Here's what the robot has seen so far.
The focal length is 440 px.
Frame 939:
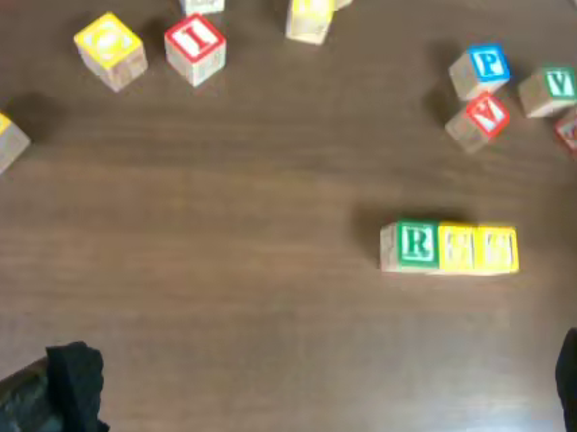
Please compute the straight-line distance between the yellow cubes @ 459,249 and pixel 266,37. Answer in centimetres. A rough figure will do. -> roughly 22 cm
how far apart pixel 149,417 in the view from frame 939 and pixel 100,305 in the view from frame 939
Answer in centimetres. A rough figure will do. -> roughly 7 cm
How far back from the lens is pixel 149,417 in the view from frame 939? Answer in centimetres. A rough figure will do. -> roughly 27 cm
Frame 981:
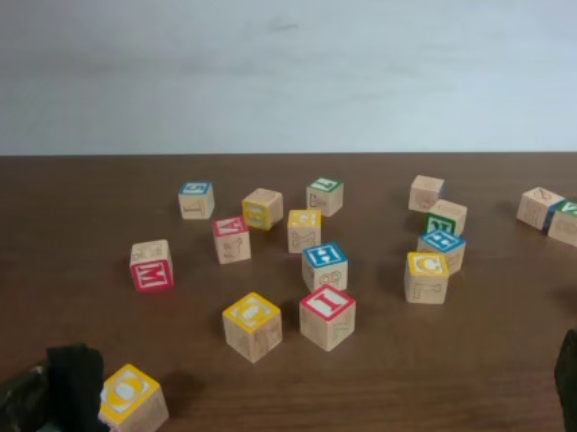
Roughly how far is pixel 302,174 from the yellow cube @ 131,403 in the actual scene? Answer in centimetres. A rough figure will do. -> roughly 38 cm
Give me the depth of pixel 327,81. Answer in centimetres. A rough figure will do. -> roughly 59 cm
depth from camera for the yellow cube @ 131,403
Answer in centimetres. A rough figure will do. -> roughly 25 cm
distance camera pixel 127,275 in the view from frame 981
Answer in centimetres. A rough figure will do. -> roughly 41 cm
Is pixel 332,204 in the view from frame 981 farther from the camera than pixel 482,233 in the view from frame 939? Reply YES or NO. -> YES
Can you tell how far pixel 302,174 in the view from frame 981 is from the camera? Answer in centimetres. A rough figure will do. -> roughly 58 cm
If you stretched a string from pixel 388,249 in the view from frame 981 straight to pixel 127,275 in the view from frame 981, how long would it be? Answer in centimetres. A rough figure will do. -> roughly 25 cm
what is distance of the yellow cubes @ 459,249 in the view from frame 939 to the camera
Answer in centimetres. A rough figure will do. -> roughly 29 cm
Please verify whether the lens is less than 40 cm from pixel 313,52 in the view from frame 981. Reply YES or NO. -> NO
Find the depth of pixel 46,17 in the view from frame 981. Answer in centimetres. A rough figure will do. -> roughly 58 cm
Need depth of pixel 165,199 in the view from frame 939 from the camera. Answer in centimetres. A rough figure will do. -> roughly 30 cm
